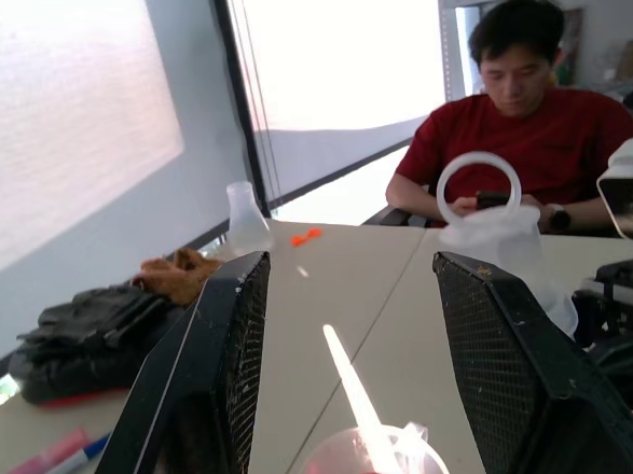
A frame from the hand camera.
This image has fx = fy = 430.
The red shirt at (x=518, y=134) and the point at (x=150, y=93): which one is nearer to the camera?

The point at (x=150, y=93) sits closer.

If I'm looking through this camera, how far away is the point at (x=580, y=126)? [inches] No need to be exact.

Approximately 40 in.

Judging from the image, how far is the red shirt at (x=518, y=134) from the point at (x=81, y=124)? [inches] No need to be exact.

About 40 in.

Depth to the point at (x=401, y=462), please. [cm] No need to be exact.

I'd say 29 cm.

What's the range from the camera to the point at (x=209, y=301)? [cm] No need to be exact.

The camera is 7 cm from the point at (x=209, y=301).

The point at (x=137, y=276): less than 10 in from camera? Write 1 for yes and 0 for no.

0

